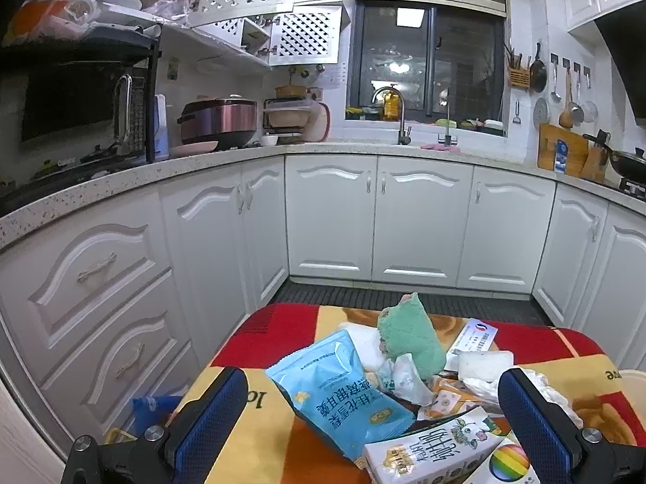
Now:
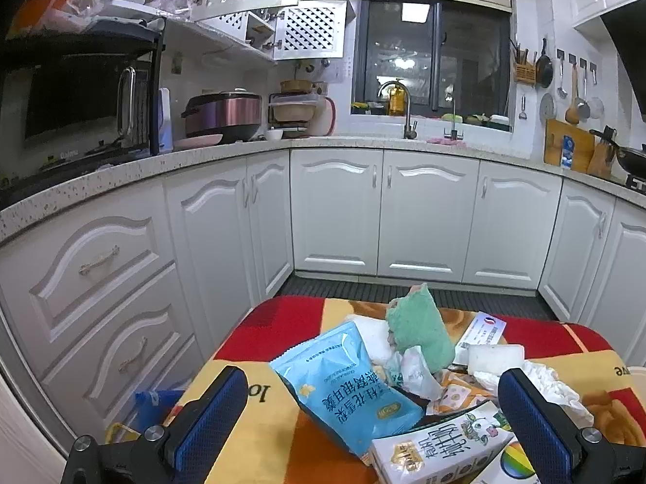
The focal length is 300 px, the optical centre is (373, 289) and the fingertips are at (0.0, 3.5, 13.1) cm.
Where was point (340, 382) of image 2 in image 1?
[333, 389]
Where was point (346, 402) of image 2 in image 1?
[340, 408]
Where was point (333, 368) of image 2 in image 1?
[327, 375]
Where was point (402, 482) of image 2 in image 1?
out of view
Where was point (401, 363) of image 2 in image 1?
[393, 370]
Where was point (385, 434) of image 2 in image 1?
[377, 438]
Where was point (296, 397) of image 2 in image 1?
[291, 404]
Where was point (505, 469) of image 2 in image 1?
[493, 472]
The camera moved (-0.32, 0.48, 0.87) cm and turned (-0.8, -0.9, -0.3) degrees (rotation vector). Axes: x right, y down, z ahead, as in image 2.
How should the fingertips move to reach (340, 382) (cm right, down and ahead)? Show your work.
In image 1: (333, 389)
Lens distortion: small
With the camera's turn undone = (333, 389) rotated by (0.8, 0.9, 0.3) degrees = (337, 384)
Shift in x = 337 - 340 = -3 px, too small to triangulate
Estimated depth ≈ 24.0 cm
Right of the camera ≈ -2.7 cm
Down from the camera ≈ 7.7 cm
From the fingertips = (right, down, depth) - fingertips = (-2.7, 7.7, 24.0) - (0.0, 3.5, 13.1) = (-2.7, 4.2, 10.9) cm
Between the fingers? no
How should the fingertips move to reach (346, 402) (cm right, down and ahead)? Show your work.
In image 1: (340, 408)
Lens distortion: small
With the camera's turn undone = (340, 408) rotated by (0.8, 0.9, 0.3) degrees = (344, 403)
Shift in x = 344 - 346 = -2 px, too small to triangulate
Estimated depth ≈ 24.0 cm
Right of the camera ≈ -2.2 cm
Down from the camera ≈ 9.5 cm
From the fingertips = (right, down, depth) - fingertips = (-2.2, 9.5, 24.0) - (0.0, 3.5, 13.1) = (-2.2, 6.0, 10.9) cm
Between the fingers? no
